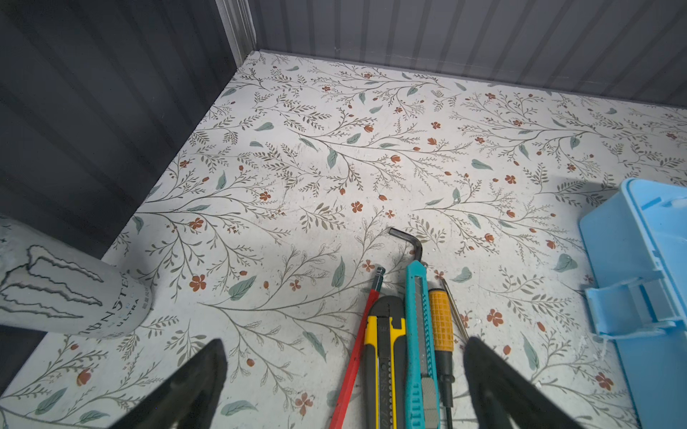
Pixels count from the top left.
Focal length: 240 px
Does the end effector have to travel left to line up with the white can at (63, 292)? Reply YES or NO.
YES

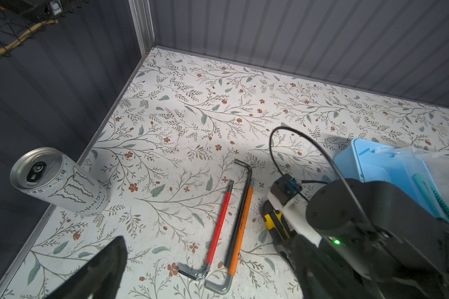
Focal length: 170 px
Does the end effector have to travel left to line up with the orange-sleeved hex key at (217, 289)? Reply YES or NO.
NO

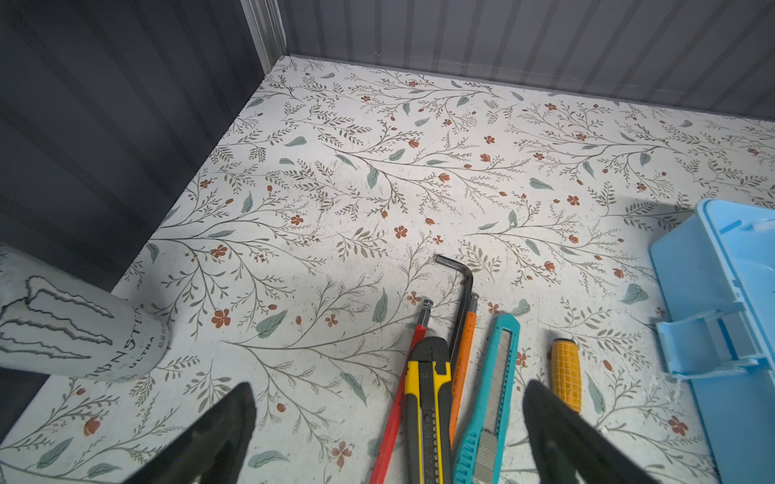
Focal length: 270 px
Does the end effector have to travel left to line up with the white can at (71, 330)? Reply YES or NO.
YES

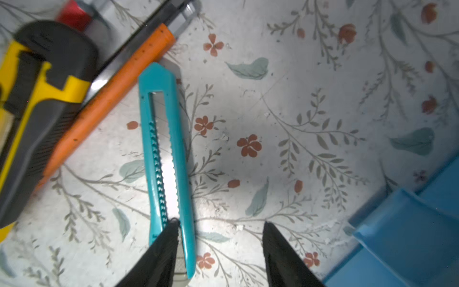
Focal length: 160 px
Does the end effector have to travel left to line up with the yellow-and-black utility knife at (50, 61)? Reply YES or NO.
YES

